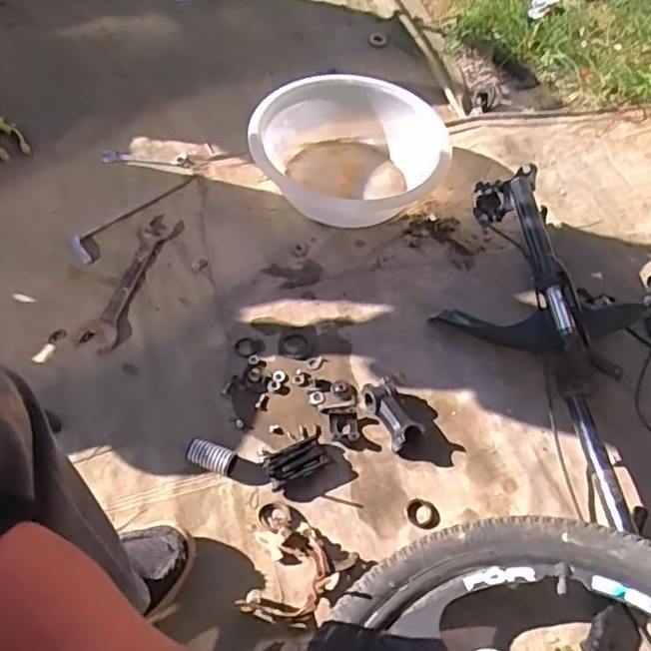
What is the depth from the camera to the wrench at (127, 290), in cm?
96.4
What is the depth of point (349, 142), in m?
1.04
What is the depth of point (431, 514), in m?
0.78
